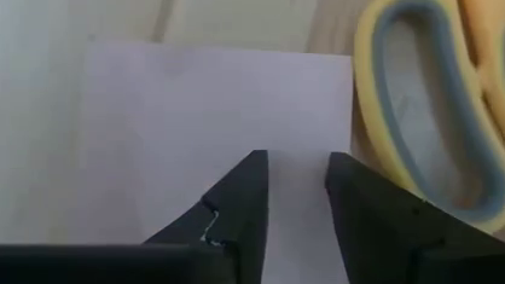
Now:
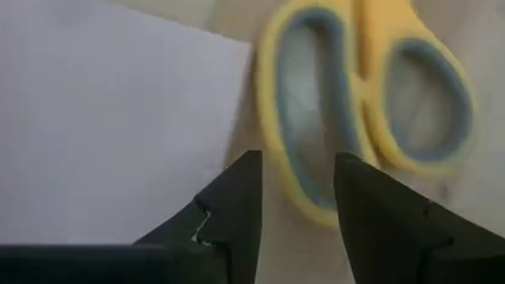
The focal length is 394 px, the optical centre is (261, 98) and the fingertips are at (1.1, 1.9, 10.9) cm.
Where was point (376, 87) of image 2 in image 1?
[496, 73]
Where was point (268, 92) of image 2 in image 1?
[370, 97]
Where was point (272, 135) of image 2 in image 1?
[382, 143]
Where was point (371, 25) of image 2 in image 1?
[476, 5]
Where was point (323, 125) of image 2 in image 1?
[440, 128]
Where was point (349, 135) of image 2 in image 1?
[473, 134]
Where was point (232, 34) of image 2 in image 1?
[334, 51]
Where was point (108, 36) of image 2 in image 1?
[215, 77]
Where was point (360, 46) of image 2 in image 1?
[467, 30]
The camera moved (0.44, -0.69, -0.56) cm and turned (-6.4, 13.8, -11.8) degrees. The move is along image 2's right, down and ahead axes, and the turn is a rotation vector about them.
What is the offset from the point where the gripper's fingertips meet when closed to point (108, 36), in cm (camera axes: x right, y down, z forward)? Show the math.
Match in image 1: (215, 77)
Lens distortion: small
With the camera's turn undone = (215, 77) rotated by (6.4, -13.8, 11.8) degrees = (124, 10)
Disparity in y = 10 - 36 = -26 px
Pixels from centre = 10 - 98 = -88 px
Depth = (focal length * move down - pixels from centre * move ahead) / disparity = (394 * (-0.69) - (-88) * (-0.56)) / (-26) = (-271.86 - 49.28) / (-26) = -321.14 / (-26) = 12.4 cm
Right of the camera = (x - centre x) * depth / focal length = (108 - 261) * 12.4 / 394 = -4.8 cm
Down from the camera = (y - centre y) * depth / focal length = (36 - 98) * 12.4 / 394 = -2.0 cm
Offset = (right, down, depth) - fingertips = (-4.8, -2.0, 12.4) - (1.1, 1.9, 10.9) = (-5.9, -3.9, 1.5) cm
Between the fingers? no
